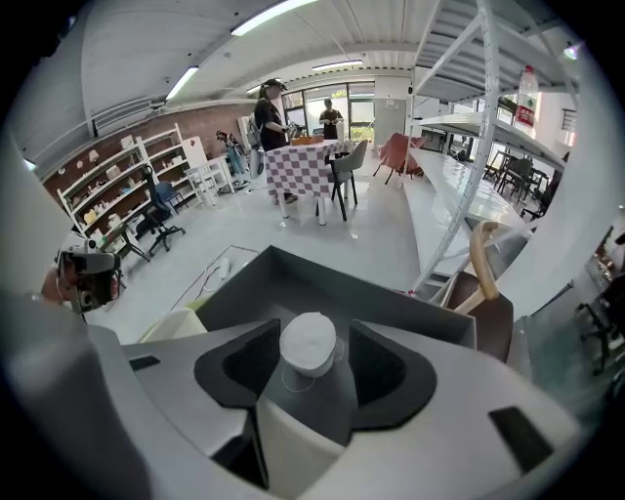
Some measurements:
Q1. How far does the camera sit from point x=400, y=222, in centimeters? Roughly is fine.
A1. 151 cm

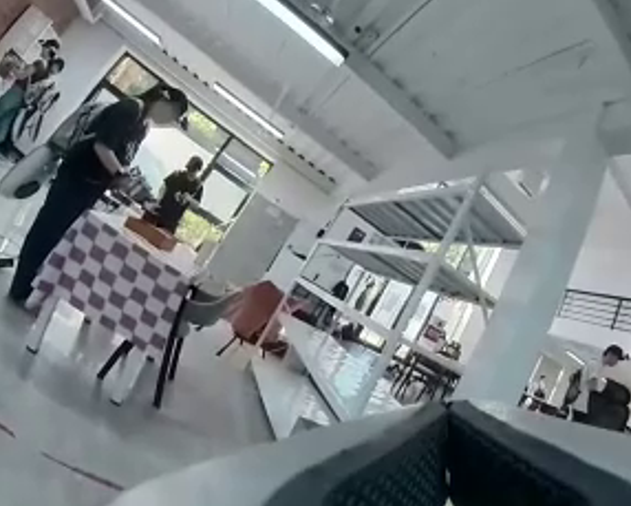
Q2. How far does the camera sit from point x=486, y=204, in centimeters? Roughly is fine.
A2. 164 cm

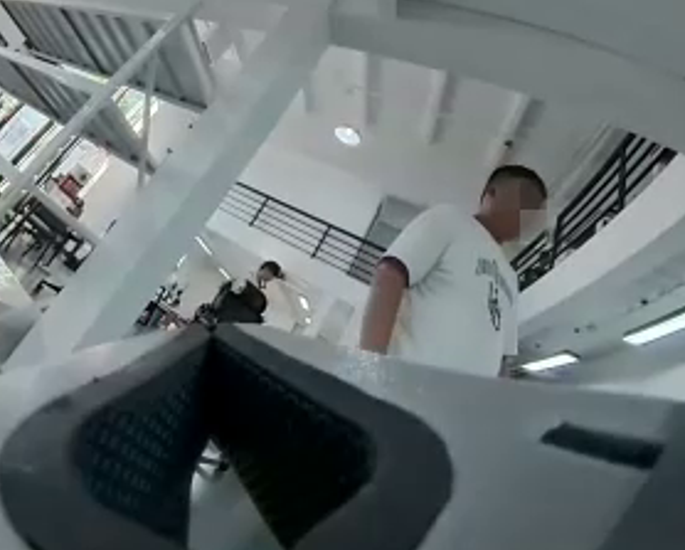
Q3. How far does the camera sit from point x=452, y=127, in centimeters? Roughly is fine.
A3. 700 cm

